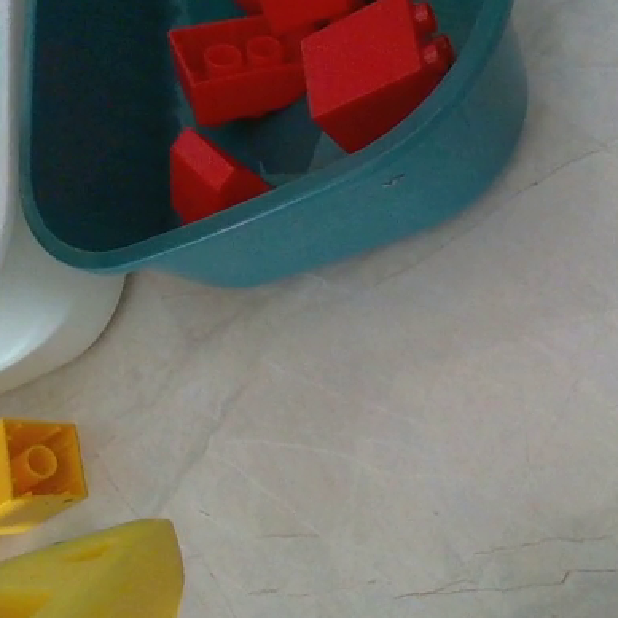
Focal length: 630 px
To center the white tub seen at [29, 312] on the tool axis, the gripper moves 12.9cm left and 2.3cm down.
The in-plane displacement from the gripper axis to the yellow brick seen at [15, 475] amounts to 13.9cm left and 7.9cm down.
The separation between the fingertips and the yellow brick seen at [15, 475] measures 19.3cm.
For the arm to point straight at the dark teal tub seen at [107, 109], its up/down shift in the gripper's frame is 3.9cm up.
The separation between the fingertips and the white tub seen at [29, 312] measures 18.2cm.
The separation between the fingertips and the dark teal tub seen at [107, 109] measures 20.8cm.
